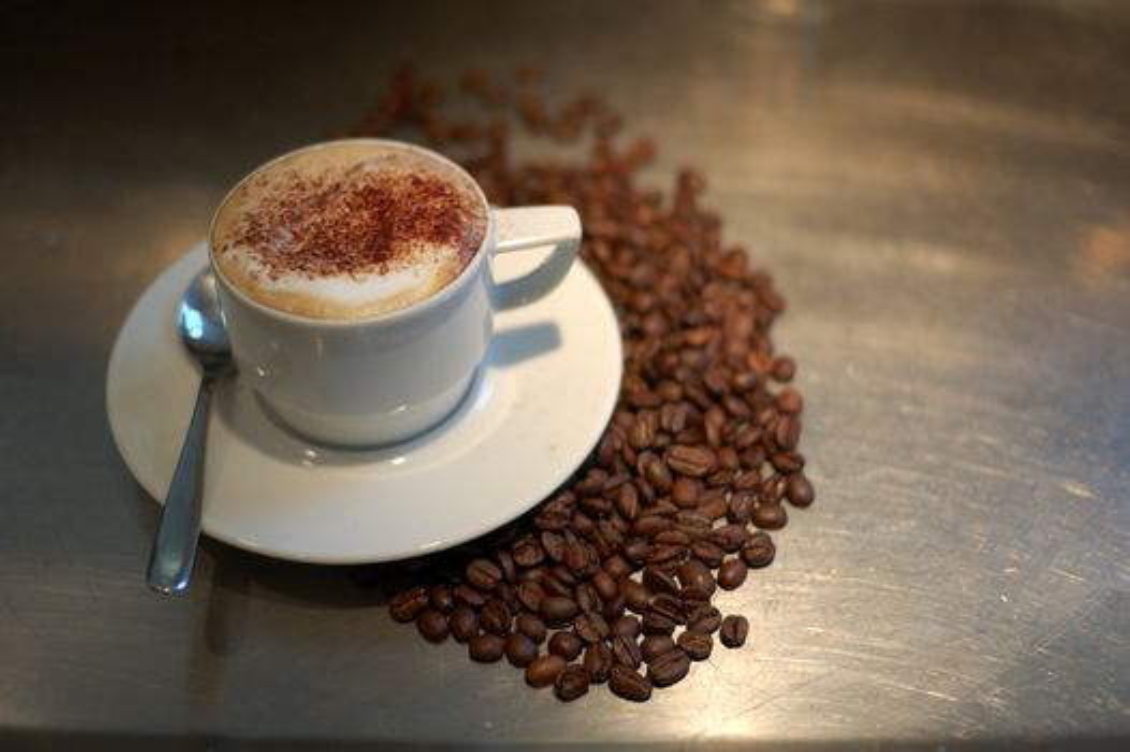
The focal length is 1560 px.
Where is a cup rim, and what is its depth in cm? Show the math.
Position in the image: (374, 316)
Edge pixels: (209, 254), (493, 233)
Size in pixels = √((493 - 209)² + (254 - 233)²) = 285 px
True size ≈ 8.1 cm
Depth = focal length × true size / size in pixels = 1560 × 8.1 / 285 = 44.3 cm
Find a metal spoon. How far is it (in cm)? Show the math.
Position in the image: (192, 454)
Edge pixels: (170, 591), (209, 269)
Size in pixels = √((209 - 170)² + (591 - 269)²) = 324 px
True size ≈ 9.6 cm
Depth = focal length × true size / size in pixels = 1560 × 9.6 / 324 = 46.2 cm
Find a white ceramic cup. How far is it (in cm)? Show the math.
Position in the image: (398, 342)
Edge pixels: (261, 398), (578, 243)
Size in pixels = √((578 - 261)² + (398 - 243)²) = 353 px
True size ≈ 10.3 cm
Depth = focal length × true size / size in pixels = 1560 × 10.3 / 353 = 45.5 cm
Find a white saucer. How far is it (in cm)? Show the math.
Position in the image: (381, 484)
Edge pixels: (119, 450), (609, 415)
Size in pixels = √((609 - 119)² + (450 - 415)²) = 491 px
True size ≈ 15.2 cm
Depth = focal length × true size / size in pixels = 1560 × 15.2 / 491 = 48.3 cm
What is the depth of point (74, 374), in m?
0.565
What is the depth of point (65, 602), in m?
0.497
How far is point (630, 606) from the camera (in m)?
0.496
